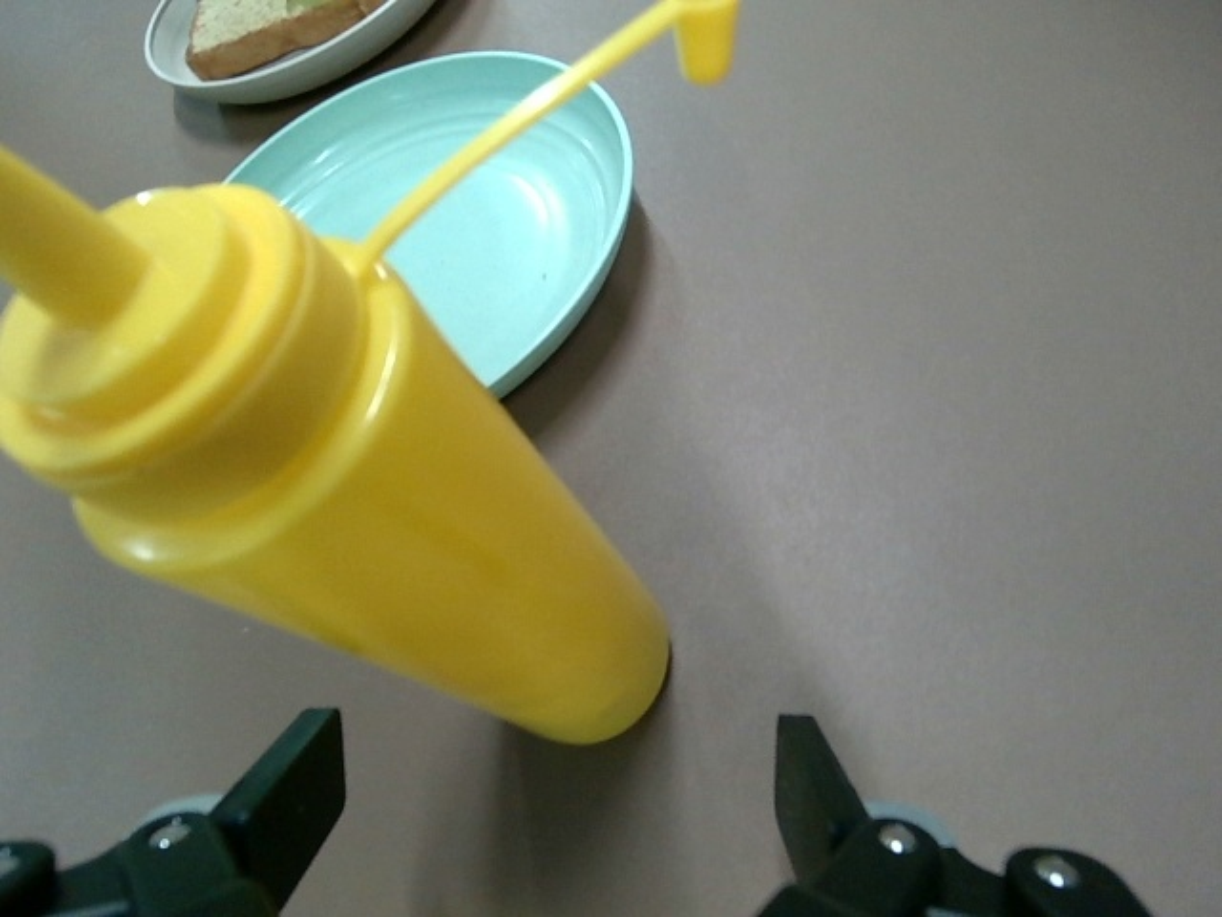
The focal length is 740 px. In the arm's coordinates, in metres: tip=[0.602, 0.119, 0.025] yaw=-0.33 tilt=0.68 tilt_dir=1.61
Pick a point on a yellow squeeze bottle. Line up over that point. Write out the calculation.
Yellow squeeze bottle: at (323, 459)
Going straight down, the gripper lands at: (567, 730)
Offset right in the picture ≈ 0.011 m (measured parallel to the ground, though from here the point appears left of the landing spot)
Offset up in the picture ≈ 0.010 m
Picture right, in the arm's axes = (cos(yaw), sin(yaw)) = (cos(-0.33), sin(-0.33)) = (0.946, -0.324)
Picture up, in the arm's axes = (-sin(yaw), cos(yaw)) = (0.324, 0.946)
Move = offset right × picture right + offset up × picture up = 0.011 × (0.946, -0.324) + 0.010 × (0.324, 0.946) = (0.014, 0.006) m
Goal = tip + move = (0.602, 0.119) + (0.014, 0.006) = (0.616, 0.125) m
Length of the move = √(0.014² + 0.006²) = 0.015 m
Already lined up (within 0.02 m)? 0.015 < 0.02, so yes
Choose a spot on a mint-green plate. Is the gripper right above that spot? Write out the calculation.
Mint-green plate: at (487, 220)
Going straight down, the gripper lands at: (567, 730)
Offset right in the picture ≈ -0.045 m
Offset up in the picture ≈ 0.197 m
Picture right, in the arm's axes = (cos(yaw), sin(yaw)) = (cos(-0.33), sin(-0.33)) = (0.946, -0.324)
Picture up, in the arm's axes = (-sin(yaw), cos(yaw)) = (0.324, 0.946)
Move = offset right × picture right + offset up × picture up = -0.045 × (0.946, -0.324) + 0.197 × (0.324, 0.946) = (0.021, 0.201) m
Goal = tip + move = (0.602, 0.119) + (0.021, 0.201) = (0.623, 0.320) m
Length of the move = √(0.021² + 0.201²) = 0.202 m
Lined up (within 0.02 m)? 0.202 ≥ 0.02, so no
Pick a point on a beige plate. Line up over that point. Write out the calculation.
Beige plate: at (289, 81)
Going straight down, the gripper lands at: (567, 730)
Offset right in the picture ≈ -0.155 m
Offset up in the picture ≈ 0.317 m
Picture right, in the arm's axes = (cos(yaw), sin(yaw)) = (cos(-0.33), sin(-0.33)) = (0.946, -0.324)
Picture up, in the arm's axes = (-sin(yaw), cos(yaw)) = (0.324, 0.946)
Move = offset right × picture right + offset up × picture up = -0.155 × (0.946, -0.324) + 0.317 × (0.324, 0.946) = (-0.044, 0.350) m
Goal = tip + move = (0.602, 0.119) + (-0.044, 0.350) = (0.558, 0.469) m
Length of the move = √((-0.044)² + 0.350²) = 0.353 m
Already lined up (within 0.02 m)? 0.353 ≥ 0.02, so no
